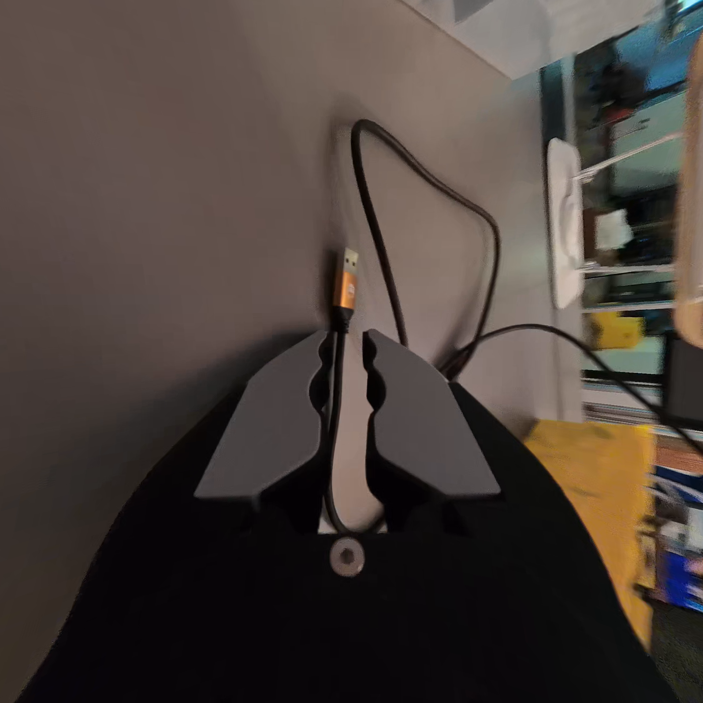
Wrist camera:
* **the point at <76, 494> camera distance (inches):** 3.4
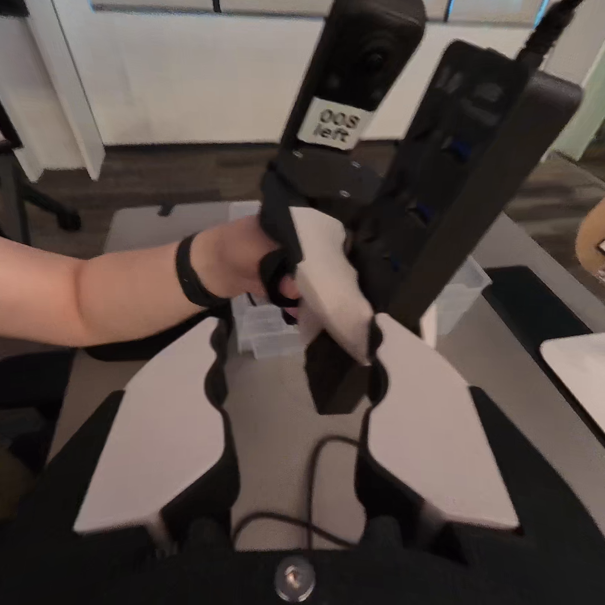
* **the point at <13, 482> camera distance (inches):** 13.3
